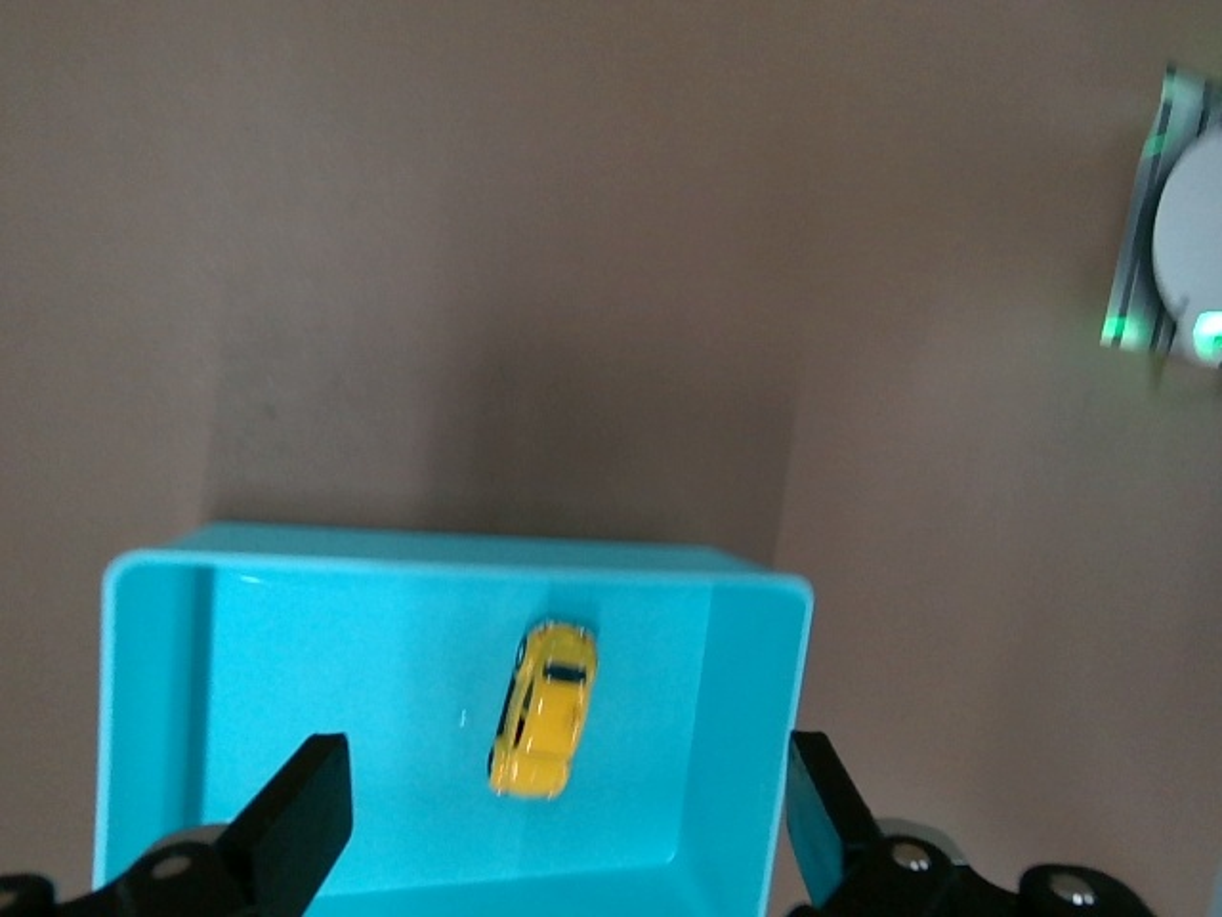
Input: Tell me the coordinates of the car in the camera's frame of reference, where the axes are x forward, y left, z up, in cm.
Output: [40.8, 4.1, -13.3]
